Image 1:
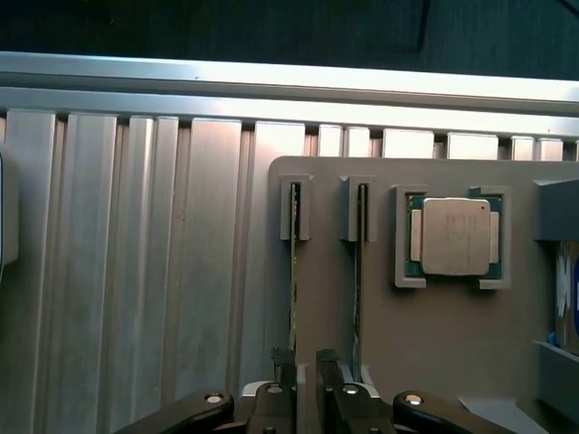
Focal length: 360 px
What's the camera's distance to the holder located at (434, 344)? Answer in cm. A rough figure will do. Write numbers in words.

Twenty-one centimetres.

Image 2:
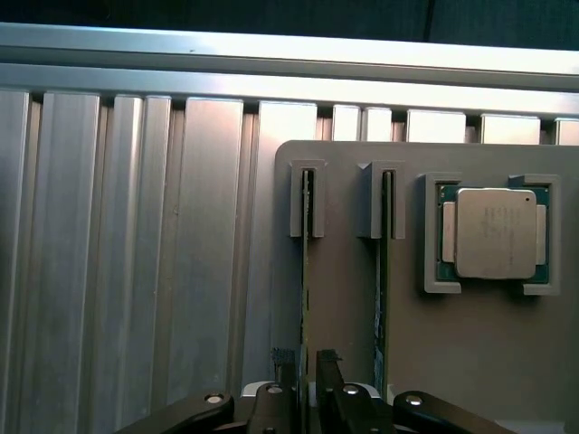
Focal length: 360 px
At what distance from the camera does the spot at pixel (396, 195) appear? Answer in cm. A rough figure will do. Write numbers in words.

Sixteen centimetres.

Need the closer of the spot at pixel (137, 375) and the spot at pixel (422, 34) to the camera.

The spot at pixel (137, 375).

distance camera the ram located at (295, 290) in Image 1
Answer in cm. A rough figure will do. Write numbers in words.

Twenty centimetres.

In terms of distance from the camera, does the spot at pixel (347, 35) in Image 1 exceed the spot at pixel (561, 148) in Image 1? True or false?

True.

